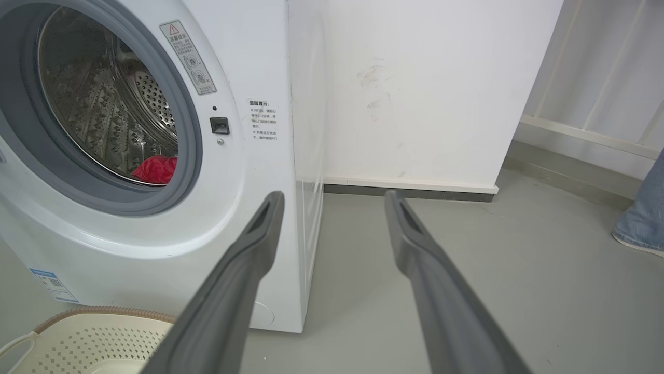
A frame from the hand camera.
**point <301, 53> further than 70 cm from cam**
No.

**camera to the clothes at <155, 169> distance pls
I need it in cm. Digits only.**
56.4

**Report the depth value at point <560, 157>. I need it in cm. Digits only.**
133.3

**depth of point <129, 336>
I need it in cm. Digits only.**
47.8

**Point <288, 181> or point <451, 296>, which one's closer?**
point <451, 296>

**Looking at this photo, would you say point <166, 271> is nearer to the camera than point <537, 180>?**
Yes.

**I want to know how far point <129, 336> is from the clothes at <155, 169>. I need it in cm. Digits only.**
33.5

